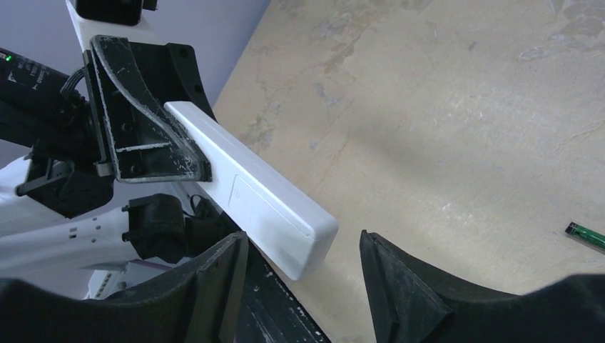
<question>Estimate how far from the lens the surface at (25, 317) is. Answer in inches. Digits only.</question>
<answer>1.4</answer>
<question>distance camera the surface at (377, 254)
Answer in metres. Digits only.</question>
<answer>0.113</answer>
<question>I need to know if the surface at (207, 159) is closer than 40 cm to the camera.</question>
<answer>Yes</answer>
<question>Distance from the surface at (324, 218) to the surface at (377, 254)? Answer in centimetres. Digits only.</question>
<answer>4.1</answer>
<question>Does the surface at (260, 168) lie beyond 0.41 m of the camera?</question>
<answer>No</answer>
